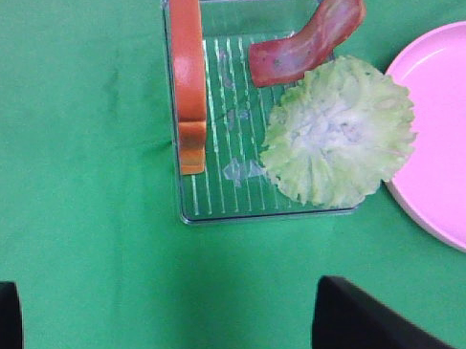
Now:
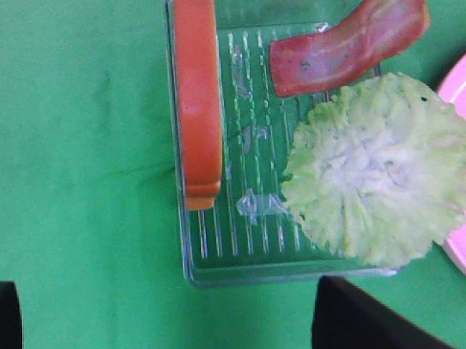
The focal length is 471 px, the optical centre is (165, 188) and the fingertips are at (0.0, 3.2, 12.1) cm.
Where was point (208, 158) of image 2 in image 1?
[194, 94]
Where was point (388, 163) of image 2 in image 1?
[343, 124]
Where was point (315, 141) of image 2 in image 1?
[286, 118]
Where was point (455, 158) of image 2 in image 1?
[395, 115]
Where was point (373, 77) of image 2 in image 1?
[328, 62]
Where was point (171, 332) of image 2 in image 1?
[169, 274]
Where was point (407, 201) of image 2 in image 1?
[359, 152]
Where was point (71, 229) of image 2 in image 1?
[83, 191]
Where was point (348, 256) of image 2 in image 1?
[316, 203]
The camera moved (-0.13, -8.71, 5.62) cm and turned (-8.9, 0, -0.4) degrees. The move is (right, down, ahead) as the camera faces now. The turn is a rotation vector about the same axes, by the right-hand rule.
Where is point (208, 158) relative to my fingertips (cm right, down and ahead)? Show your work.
In image 1: (194, 94)
Lens distortion: small
With the camera's turn undone = (194, 94) rotated by (8.9, 0, 0.4) degrees = (196, 15)
Shift in y = 15 − 158 = -143 px
Pixels from centre = 15 − 188 = -173 px
Depth = (focal length × move down − pixels from centre × move ahead) / shift = (471 × (-8.71) − (-173) × 5.62) / (-143) = (-4102.41 − (-972.26)) / (-143) = -3130.15 / (-143) = 21.9 cm
Right of the camera = (x − centre x) × depth / focal length = (208 − 165) × 21.9 / 471 = 2.0 cm
Down from the camera = (y − centre y) × depth / focal length = (158 − 188) × 21.9 / 471 = -1.4 cm
Offset = (right, down, depth) − fingertips = (2.0, -1.4, 21.9) − (0.0, 3.2, 12.1) = (2.0, -4.6, 9.8) cm
Would the fingertips close on that exact spot? no
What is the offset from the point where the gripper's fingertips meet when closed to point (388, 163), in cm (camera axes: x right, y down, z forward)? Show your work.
In image 1: (343, 124)
Lens distortion: small
With the camera's turn undone = (343, 124) rotated by (8.9, 0, 0.4) degrees = (350, 49)
Shift in y = 49 − 163 = -114 px
Pixels from centre = 49 − 188 = -139 px
Depth = (focal length × move down − pixels from centre × move ahead) / shift = (471 × (-8.71) − (-139) × 5.62) / (-114) = (-4102.41 − (-781.18)) / (-114) = -3321.23 / (-114) = 29.1 cm
Right of the camera ≈ 13.6 cm
Down from the camera ≈ -1.6 cm
Offset = (right, down, depth) − fingertips = (13.6, -1.6, 29.1) − (0.0, 3.2, 12.1) = (13.6, -4.8, 17.0) cm
Would the fingertips close on that exact spot? no
